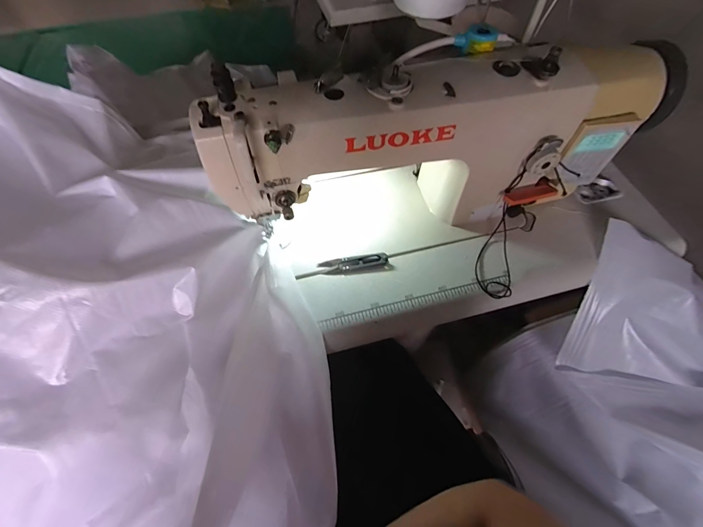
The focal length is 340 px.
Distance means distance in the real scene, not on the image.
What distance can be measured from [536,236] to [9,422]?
69.1 centimetres

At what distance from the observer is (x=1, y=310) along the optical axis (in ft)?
1.089

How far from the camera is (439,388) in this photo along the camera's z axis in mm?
1198

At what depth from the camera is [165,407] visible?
1.341 feet

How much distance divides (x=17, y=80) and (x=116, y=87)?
75.6cm

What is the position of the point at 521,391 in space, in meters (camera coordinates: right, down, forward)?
(0.334, 0.251, 0.665)

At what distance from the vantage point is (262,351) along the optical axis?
1.418 ft

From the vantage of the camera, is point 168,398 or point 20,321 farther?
point 168,398

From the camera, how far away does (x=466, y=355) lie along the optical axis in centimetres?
112.6

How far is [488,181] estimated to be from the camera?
1.617ft

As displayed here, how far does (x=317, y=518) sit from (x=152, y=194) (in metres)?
0.437

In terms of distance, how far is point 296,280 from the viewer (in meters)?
0.483

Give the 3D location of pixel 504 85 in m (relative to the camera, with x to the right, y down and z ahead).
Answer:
(0.172, -0.199, 0.378)

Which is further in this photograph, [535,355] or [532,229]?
[535,355]

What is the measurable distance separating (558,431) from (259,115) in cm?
72.4

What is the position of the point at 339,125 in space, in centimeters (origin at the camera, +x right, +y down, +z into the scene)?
(-1.2, -14.3, 35.0)

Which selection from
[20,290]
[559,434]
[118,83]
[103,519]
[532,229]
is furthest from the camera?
[118,83]

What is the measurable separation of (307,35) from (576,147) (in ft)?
6.778

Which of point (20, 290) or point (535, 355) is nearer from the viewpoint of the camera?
point (20, 290)

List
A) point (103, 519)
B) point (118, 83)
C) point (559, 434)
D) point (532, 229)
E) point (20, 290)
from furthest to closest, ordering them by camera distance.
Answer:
point (118, 83)
point (559, 434)
point (532, 229)
point (103, 519)
point (20, 290)

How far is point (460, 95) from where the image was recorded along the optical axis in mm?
362

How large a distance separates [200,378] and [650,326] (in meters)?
0.691

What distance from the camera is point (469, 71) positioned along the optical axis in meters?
0.385
